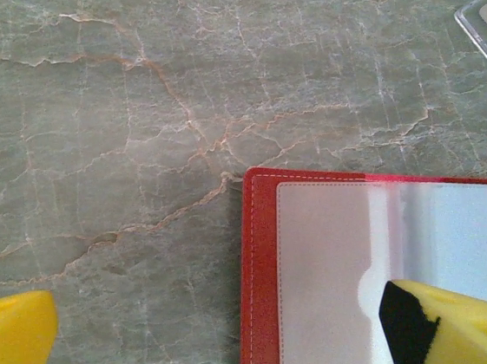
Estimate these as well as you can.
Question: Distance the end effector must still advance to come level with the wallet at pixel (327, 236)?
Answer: 0.058 m

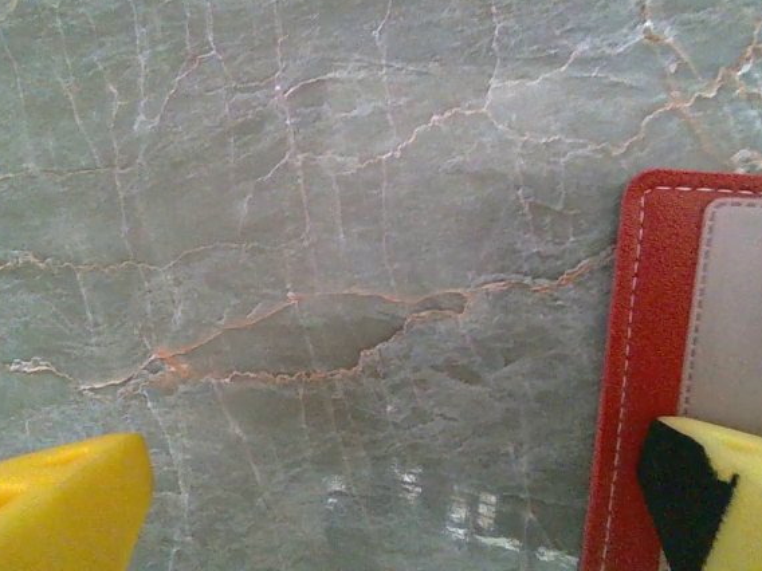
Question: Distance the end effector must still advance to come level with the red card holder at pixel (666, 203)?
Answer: 0.019 m

